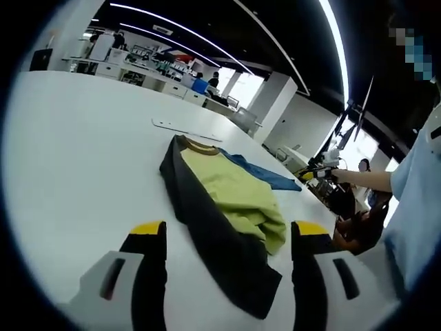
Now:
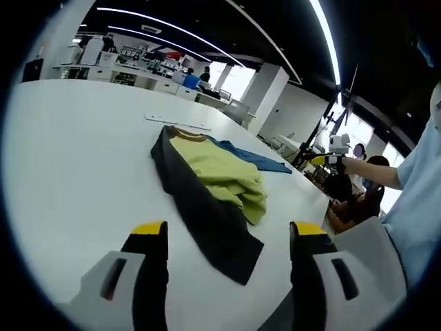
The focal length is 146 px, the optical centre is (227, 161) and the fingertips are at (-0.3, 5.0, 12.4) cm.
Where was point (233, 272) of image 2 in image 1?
[252, 307]
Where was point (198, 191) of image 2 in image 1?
[215, 217]
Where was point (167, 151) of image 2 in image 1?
[178, 167]
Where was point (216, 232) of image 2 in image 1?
[236, 267]
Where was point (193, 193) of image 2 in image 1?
[209, 218]
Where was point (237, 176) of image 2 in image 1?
[259, 205]
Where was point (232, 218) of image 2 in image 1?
[252, 250]
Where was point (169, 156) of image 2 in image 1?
[180, 173]
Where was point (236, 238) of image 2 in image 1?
[256, 273]
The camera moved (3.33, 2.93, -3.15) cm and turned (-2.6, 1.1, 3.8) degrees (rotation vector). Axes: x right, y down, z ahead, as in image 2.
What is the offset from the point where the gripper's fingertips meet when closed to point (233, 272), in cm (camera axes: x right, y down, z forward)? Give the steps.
Same point in image 1: (252, 307)
Lens distortion: too large to triangulate
Depth by eye ≈ 14.9 cm
Right of the camera ≈ 0.8 cm
Down from the camera ≈ 14.5 cm
Offset = (right, down, depth) - fingertips = (0.8, 14.5, 14.9) - (-0.3, 5.0, 12.4) = (1.1, 9.5, 2.5) cm
Between the fingers? no
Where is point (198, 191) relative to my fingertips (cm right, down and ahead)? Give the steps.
Same point in image 1: (215, 217)
Lens distortion: too large to triangulate
Depth by eye ≈ 21.7 cm
Right of the camera ≈ -4.4 cm
Down from the camera ≈ 4.6 cm
Offset = (right, down, depth) - fingertips = (-4.4, 4.6, 21.7) - (-0.3, 5.0, 12.4) = (-4.1, -0.4, 9.3) cm
Between the fingers? no
